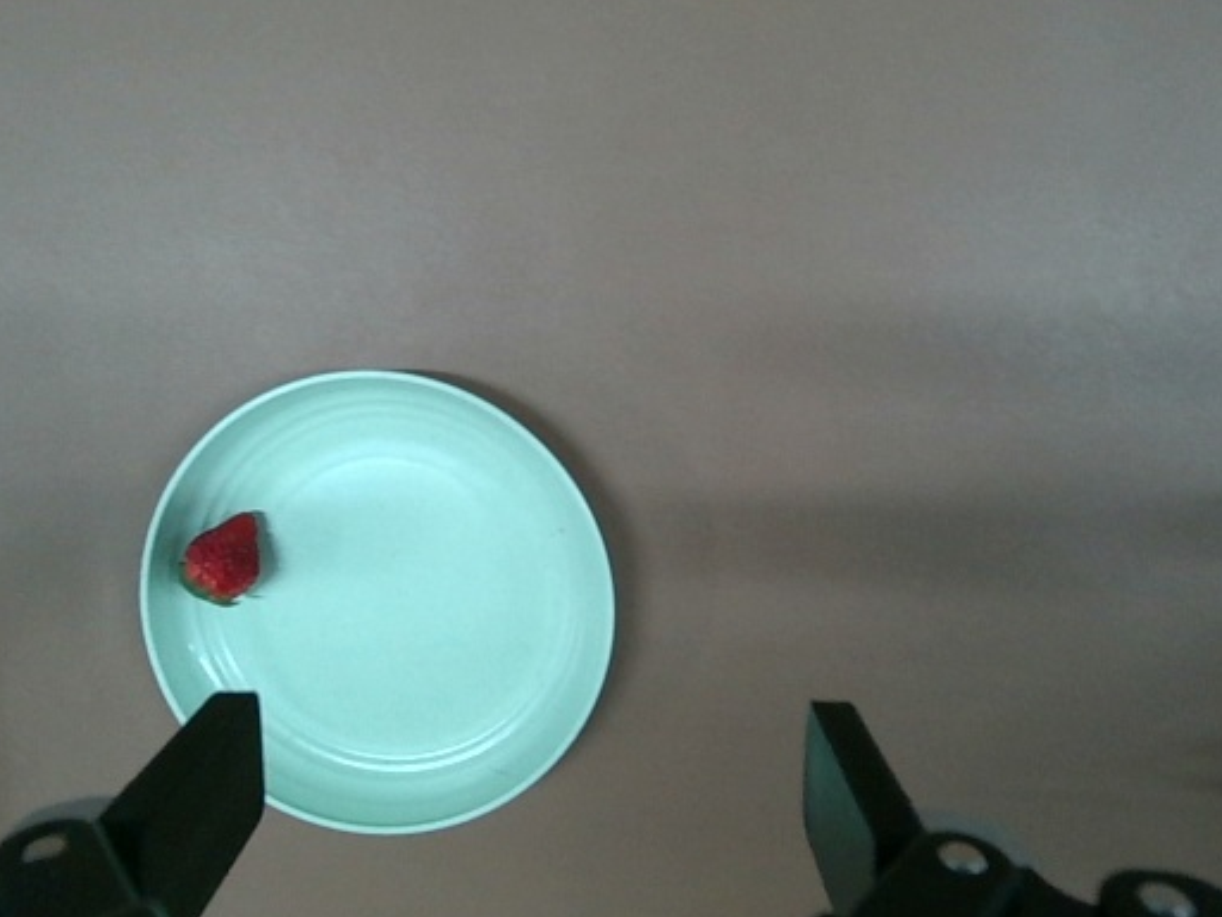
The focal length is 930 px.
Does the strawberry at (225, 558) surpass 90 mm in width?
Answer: No.
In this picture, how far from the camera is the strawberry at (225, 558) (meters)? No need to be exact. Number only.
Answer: 0.38
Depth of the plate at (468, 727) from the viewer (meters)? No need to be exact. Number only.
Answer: 0.40
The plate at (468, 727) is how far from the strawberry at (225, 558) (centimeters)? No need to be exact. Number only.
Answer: 13
